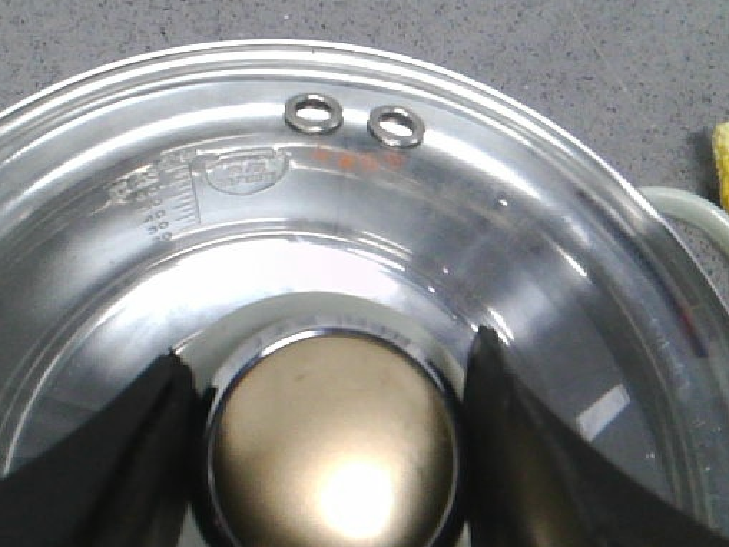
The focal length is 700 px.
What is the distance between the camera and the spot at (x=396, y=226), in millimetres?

208 millimetres.

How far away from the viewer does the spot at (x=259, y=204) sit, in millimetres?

203 millimetres.

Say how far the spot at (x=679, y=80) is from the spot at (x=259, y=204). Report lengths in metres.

0.308 metres.

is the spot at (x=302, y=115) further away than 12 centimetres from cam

Yes.

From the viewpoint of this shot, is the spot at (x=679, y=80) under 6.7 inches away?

No.

